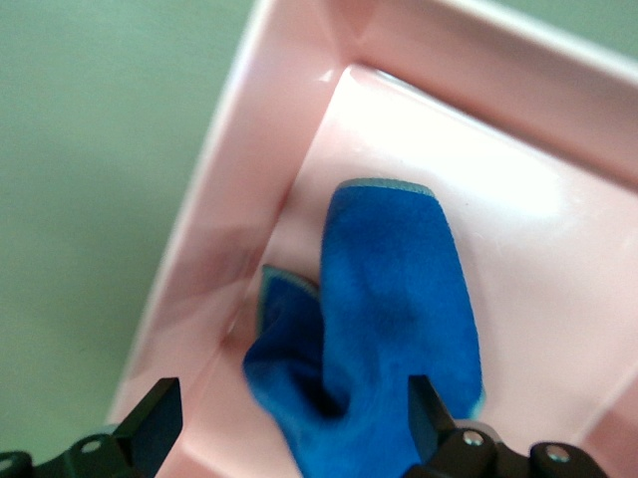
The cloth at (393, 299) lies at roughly 19.3 centimeters from the camera.
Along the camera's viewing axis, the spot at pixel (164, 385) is 13.9 centimeters out.
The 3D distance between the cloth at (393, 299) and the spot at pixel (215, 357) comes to 14.3 centimeters.
